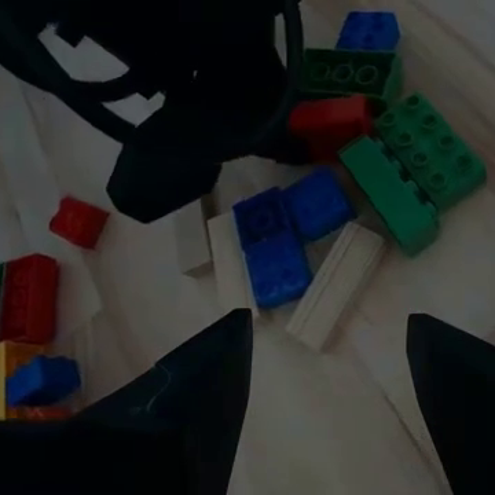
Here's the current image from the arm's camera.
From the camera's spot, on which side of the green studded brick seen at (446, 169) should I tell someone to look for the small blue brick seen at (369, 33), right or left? Left.
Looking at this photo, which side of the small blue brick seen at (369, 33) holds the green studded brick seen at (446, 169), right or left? Right.
